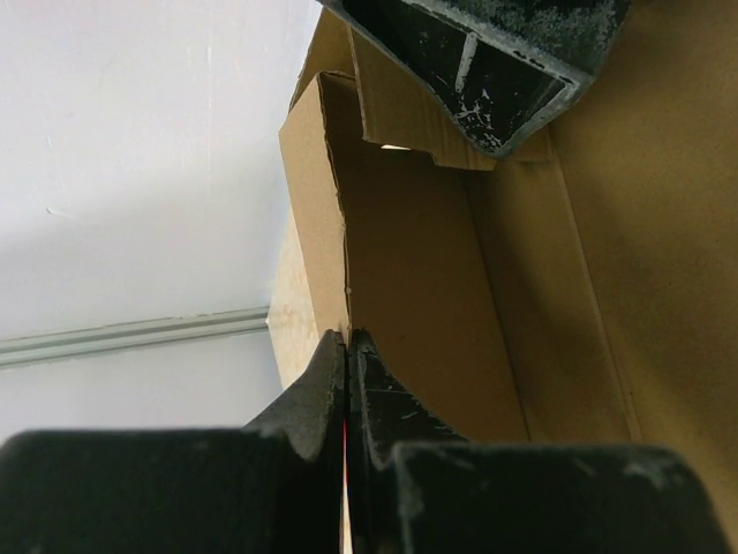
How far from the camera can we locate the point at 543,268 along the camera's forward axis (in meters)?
0.198

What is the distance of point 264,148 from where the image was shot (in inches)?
20.66

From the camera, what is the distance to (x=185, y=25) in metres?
0.394

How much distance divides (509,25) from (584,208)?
0.102m

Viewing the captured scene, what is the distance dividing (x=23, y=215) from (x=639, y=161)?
55.4 centimetres

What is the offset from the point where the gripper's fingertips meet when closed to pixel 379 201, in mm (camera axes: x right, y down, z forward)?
(9, -48, 39)

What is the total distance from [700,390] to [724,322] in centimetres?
2.2

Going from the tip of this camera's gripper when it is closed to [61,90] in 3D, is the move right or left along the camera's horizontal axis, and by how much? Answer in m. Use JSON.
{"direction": "left", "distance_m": 0.252}

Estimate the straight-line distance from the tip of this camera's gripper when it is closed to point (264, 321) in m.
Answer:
0.657

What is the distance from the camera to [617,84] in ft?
0.535

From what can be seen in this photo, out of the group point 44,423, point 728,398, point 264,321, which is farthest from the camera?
point 264,321

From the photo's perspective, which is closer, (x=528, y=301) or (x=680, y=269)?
(x=680, y=269)

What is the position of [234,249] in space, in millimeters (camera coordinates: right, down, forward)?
(-176, -35, 645)

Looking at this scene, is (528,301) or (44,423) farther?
(44,423)

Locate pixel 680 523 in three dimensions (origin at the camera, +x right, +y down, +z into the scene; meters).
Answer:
(0.019, 0.015, 0.031)

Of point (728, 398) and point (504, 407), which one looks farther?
point (504, 407)

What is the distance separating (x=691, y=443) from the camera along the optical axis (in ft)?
0.502

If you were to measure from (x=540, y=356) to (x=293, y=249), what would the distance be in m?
0.405

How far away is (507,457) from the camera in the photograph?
0.039 m

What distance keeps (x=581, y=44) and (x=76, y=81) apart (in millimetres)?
433

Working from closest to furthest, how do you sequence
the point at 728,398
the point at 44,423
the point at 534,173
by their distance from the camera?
the point at 728,398 < the point at 534,173 < the point at 44,423

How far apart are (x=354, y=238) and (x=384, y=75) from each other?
56mm

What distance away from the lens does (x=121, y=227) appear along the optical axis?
1.813ft

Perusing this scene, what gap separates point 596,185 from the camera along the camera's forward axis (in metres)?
0.175

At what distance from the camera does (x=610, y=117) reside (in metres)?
0.168

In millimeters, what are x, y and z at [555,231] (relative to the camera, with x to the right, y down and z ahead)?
(71, -17, 192)

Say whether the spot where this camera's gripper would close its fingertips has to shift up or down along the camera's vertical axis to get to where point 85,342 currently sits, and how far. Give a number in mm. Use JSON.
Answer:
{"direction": "down", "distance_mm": 73}
